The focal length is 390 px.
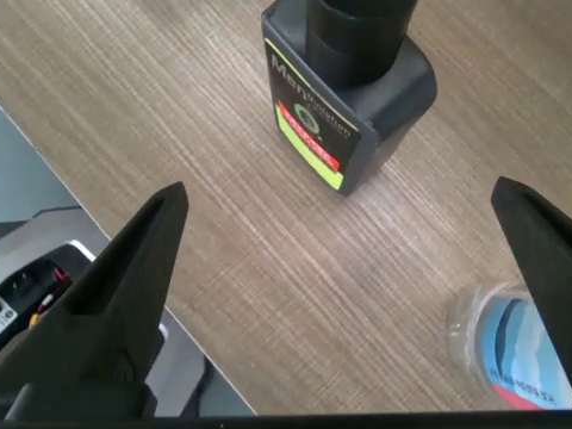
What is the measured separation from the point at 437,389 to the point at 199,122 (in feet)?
0.674

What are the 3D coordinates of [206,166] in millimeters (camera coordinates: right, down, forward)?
(-46, -29, 234)

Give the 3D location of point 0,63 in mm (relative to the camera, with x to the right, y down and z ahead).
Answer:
(-174, -93, 247)

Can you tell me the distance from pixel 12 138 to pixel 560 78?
3.720 ft

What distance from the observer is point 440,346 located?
0.212 m

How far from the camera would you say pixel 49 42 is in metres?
0.249

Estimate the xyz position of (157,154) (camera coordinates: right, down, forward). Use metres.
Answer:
(-0.075, -0.036, 0.236)

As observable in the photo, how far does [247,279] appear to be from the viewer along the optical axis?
223 mm

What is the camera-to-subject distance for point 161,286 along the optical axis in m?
0.107

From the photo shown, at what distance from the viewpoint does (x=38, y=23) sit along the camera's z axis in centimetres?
25.2

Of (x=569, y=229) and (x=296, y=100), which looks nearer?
(x=569, y=229)

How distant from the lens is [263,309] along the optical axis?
0.721ft

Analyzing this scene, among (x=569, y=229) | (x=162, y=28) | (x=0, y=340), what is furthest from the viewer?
(x=0, y=340)

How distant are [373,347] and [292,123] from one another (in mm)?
129

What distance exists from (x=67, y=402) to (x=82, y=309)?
24 mm

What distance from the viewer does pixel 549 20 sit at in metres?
0.249

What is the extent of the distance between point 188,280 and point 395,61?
15.8cm

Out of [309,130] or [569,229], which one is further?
[309,130]

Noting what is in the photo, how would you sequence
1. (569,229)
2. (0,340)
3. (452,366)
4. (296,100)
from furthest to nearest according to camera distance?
(0,340)
(452,366)
(296,100)
(569,229)

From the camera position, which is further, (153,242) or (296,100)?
(296,100)

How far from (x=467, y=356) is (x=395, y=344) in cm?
4.3

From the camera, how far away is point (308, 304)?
219 mm

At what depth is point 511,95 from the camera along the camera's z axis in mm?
239
